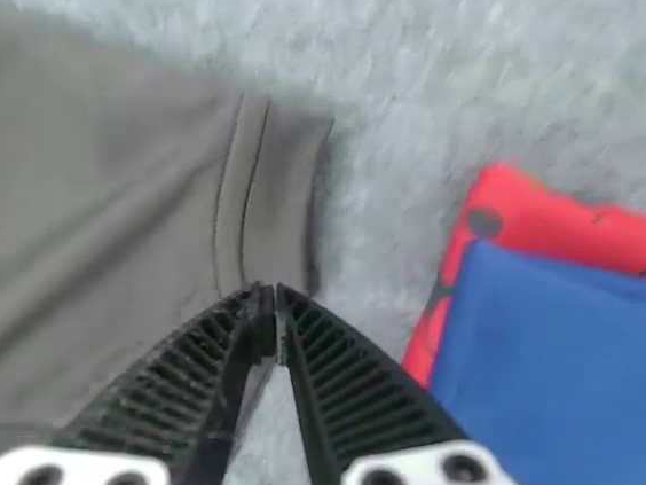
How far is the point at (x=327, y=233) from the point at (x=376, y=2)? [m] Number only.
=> 0.069
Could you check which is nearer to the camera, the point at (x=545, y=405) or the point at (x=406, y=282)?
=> point at (x=545, y=405)
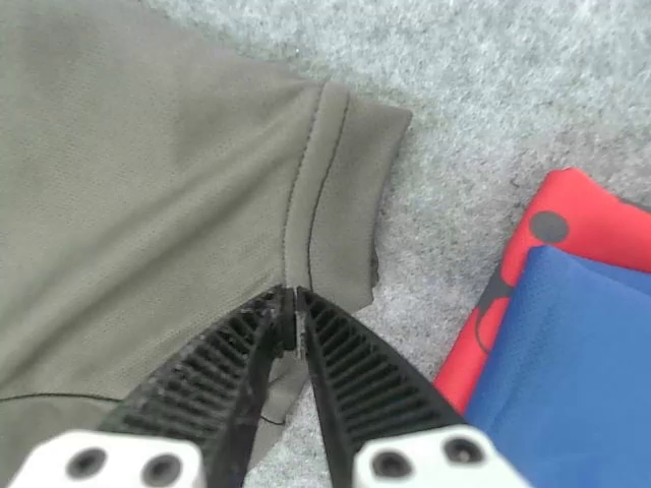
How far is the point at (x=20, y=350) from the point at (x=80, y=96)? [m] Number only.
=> 0.087
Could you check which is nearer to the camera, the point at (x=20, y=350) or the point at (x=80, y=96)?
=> point at (x=80, y=96)
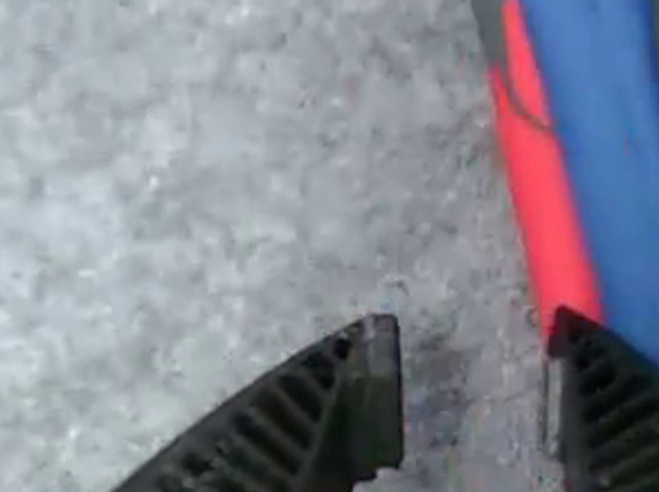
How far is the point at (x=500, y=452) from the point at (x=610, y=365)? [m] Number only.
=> 0.035
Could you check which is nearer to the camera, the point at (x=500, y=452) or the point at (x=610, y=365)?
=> point at (x=610, y=365)
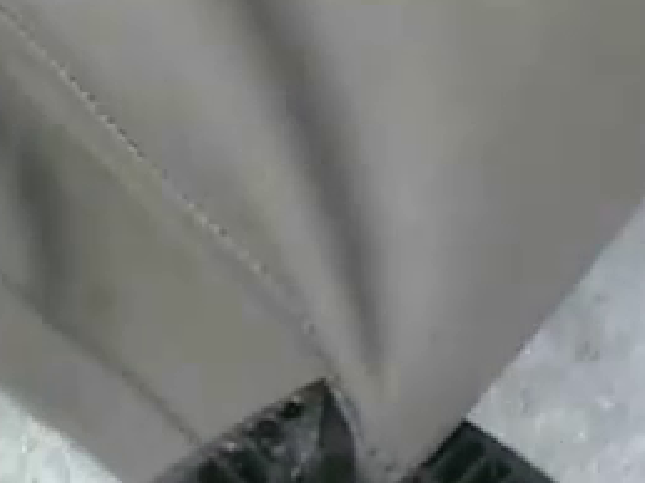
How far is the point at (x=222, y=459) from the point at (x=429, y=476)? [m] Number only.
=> 0.022
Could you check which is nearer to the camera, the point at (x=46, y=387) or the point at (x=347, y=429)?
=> point at (x=347, y=429)
